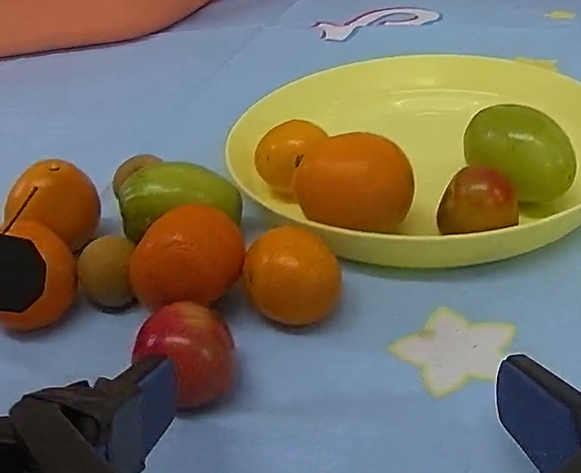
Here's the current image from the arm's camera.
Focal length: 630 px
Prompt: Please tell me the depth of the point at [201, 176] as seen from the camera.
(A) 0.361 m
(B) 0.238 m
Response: (B) 0.238 m

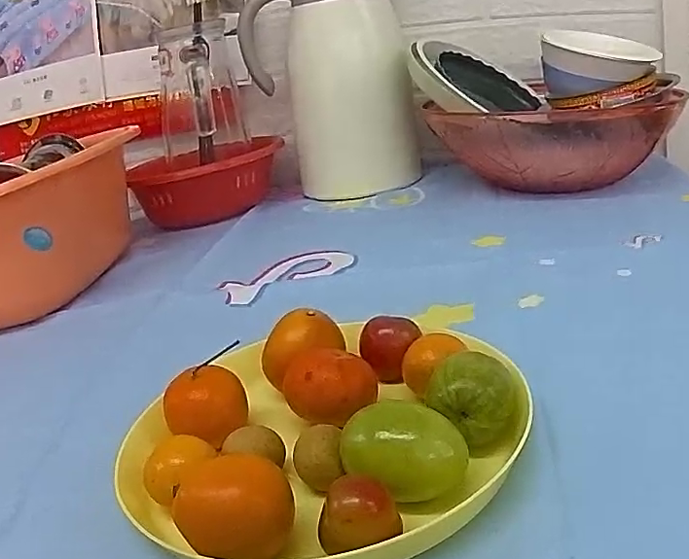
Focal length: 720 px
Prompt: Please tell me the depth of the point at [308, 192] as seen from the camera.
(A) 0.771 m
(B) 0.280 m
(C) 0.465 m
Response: (A) 0.771 m

